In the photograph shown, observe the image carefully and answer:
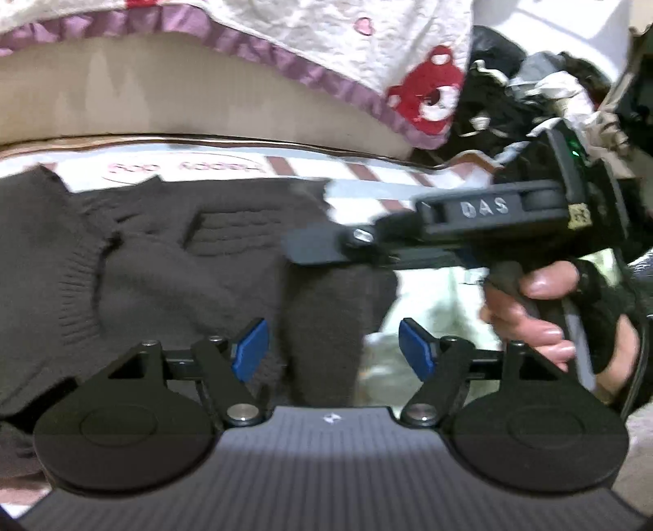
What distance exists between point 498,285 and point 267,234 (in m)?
0.278

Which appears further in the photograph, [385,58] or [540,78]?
[540,78]

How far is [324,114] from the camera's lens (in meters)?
0.606

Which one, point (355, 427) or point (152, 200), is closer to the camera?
point (355, 427)

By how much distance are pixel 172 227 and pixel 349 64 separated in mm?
451

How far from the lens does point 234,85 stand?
18.38 inches

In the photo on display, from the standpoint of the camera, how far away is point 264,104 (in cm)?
52.5

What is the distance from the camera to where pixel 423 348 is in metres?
0.105

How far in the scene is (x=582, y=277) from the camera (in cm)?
12.9

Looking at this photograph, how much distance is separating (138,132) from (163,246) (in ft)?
1.094

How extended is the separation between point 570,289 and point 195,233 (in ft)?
1.125

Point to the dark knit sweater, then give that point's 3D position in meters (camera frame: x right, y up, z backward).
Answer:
(155,278), at (-0.146, -0.018, -0.227)

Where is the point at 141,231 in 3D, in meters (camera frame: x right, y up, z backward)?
(-0.187, 0.025, -0.262)

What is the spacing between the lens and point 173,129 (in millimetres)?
468

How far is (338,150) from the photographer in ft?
2.249

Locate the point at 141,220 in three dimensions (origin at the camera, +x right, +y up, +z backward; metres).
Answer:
(-0.196, 0.038, -0.274)

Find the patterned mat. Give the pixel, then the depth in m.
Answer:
(367,174), 0.653 m

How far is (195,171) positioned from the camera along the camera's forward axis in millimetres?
419

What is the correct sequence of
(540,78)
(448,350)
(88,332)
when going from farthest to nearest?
(540,78), (88,332), (448,350)
